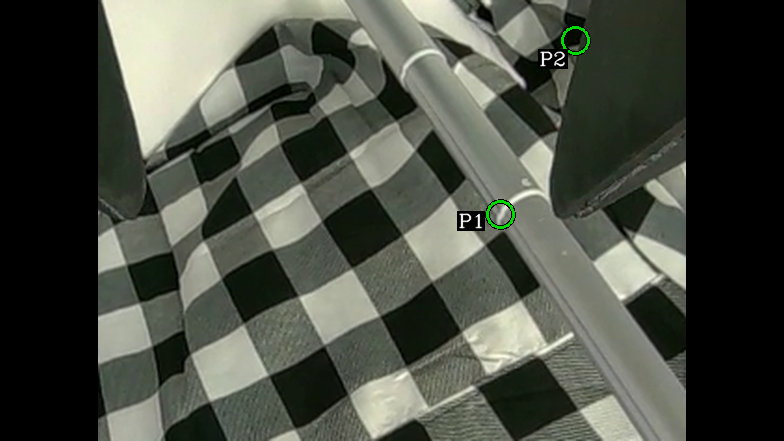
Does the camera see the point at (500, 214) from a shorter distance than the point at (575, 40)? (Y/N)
Y

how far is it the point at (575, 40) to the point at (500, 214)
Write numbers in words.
Thirty-eight centimetres

